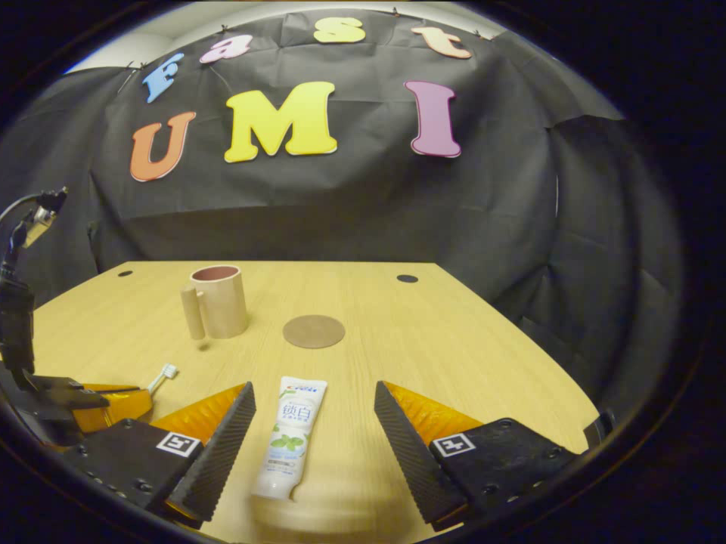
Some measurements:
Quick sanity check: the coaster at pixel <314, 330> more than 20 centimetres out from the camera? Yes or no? Yes
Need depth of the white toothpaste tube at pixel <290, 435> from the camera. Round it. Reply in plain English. The white toothpaste tube at pixel <290, 435> sits about 15 centimetres away.
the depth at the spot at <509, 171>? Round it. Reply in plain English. 57 centimetres from the camera.
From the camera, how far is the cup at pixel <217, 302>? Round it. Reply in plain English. 26 centimetres from the camera.
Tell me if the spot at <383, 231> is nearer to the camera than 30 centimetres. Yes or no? No
